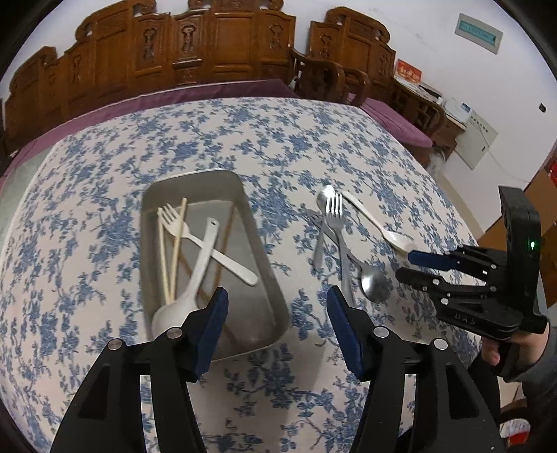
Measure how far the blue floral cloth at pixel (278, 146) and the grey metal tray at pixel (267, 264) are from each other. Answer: Straight line: 26.0cm.
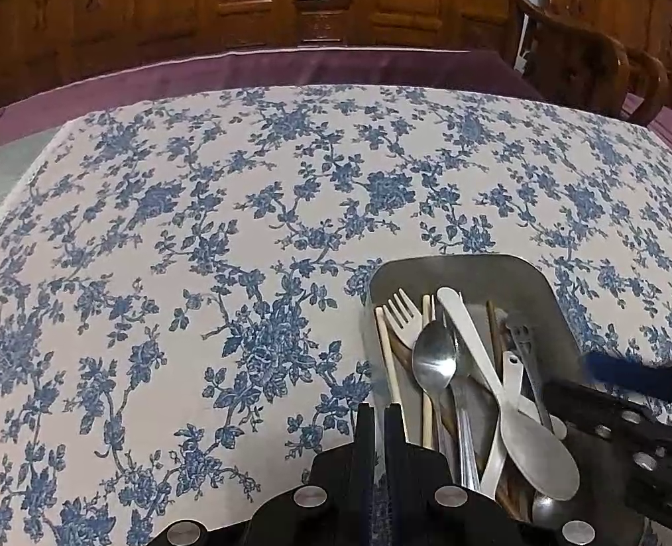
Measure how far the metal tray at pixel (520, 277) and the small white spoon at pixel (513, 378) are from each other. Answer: Straight line: 7.1cm.
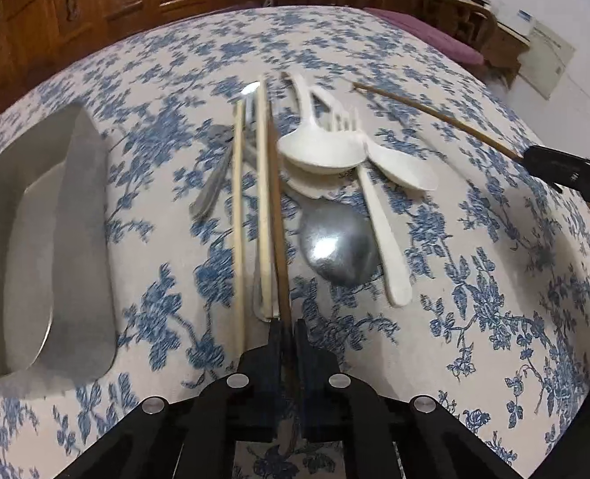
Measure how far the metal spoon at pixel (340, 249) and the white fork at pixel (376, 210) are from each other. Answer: Straight line: 3.4cm.
